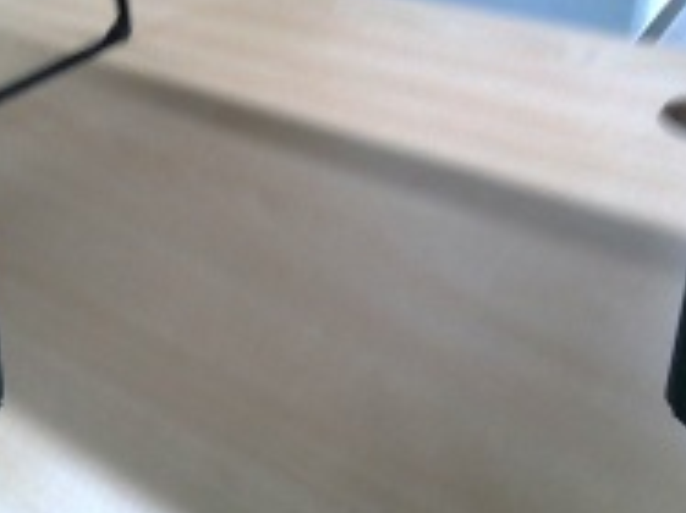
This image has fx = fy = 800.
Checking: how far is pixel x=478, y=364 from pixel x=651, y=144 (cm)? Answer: 18.3 centimetres.
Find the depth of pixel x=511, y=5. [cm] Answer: 184.9 centimetres.
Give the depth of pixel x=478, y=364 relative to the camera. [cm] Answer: 28.7 centimetres.
